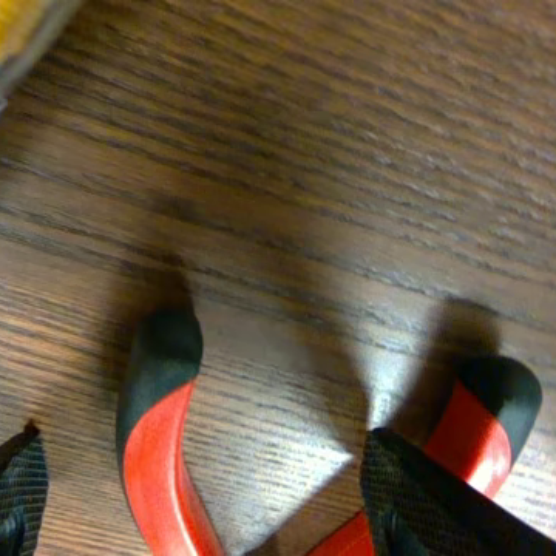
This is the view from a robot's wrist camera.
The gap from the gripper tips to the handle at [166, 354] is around 30 millimeters.
